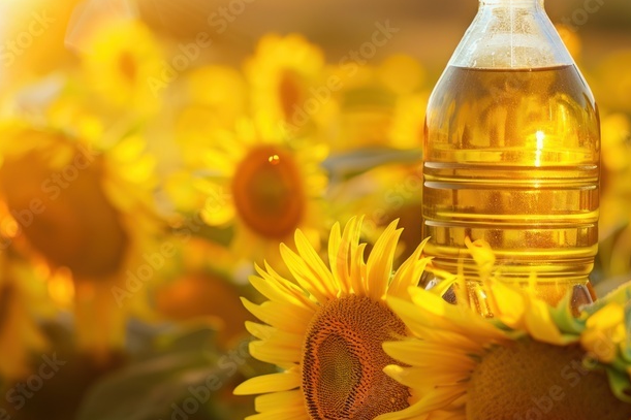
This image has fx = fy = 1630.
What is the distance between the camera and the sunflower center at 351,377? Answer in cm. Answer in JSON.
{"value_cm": 79.2}
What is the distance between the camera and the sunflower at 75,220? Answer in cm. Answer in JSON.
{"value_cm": 107.1}
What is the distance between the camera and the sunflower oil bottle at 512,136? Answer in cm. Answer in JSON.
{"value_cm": 87.1}
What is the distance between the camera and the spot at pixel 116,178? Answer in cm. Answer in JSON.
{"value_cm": 107.7}
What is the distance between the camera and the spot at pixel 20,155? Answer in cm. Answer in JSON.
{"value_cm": 105.5}
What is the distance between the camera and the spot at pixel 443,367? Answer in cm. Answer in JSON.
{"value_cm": 73.6}
